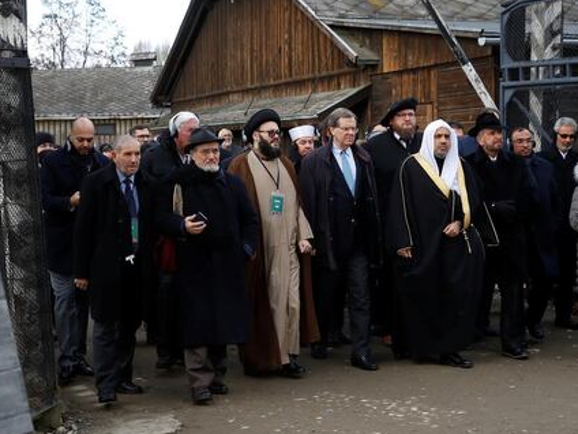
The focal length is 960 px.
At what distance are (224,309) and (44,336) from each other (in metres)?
1.31

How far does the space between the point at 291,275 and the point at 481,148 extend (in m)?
2.09

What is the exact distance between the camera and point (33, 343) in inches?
233

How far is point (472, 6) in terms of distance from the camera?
16.2m

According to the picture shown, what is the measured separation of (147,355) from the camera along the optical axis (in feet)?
28.5

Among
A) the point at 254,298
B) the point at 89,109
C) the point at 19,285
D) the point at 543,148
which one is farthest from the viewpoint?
the point at 89,109

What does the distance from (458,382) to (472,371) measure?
0.42m

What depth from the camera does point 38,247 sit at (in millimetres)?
6020

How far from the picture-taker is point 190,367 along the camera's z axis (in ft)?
22.0

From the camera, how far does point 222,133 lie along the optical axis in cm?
931

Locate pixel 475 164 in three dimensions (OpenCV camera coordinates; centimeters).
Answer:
(159, -45, 833)

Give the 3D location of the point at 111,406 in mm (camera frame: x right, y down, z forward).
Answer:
(-1253, 1329, 6686)

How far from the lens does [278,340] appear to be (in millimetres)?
7354

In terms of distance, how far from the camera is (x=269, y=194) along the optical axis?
296 inches

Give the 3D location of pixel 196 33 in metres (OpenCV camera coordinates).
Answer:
(-2.27, -4.53, 23.43)

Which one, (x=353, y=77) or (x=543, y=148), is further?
(x=353, y=77)

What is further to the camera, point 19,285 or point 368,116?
point 368,116

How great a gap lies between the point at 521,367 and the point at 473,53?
22.7 feet

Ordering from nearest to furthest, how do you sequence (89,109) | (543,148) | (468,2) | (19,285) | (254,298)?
(19,285)
(254,298)
(543,148)
(468,2)
(89,109)

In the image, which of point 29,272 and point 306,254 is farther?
point 306,254

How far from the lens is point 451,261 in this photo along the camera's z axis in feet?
25.5

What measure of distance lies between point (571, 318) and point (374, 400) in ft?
12.6

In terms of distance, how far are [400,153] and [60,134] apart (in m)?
34.7
